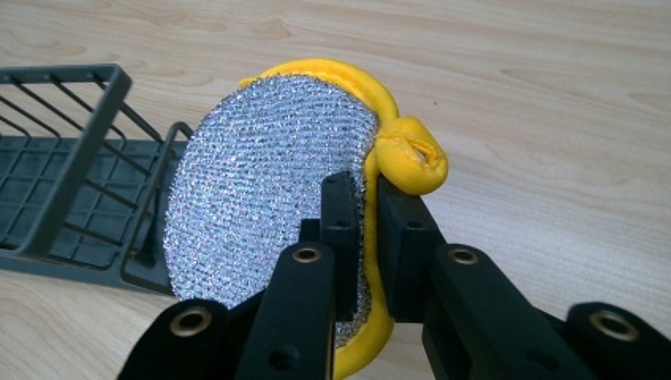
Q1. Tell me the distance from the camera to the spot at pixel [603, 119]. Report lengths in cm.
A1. ~20.7 cm.

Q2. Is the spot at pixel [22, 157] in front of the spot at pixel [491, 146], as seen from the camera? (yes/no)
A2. No.

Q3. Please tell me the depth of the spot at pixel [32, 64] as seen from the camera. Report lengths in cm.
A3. ~35.2 cm.

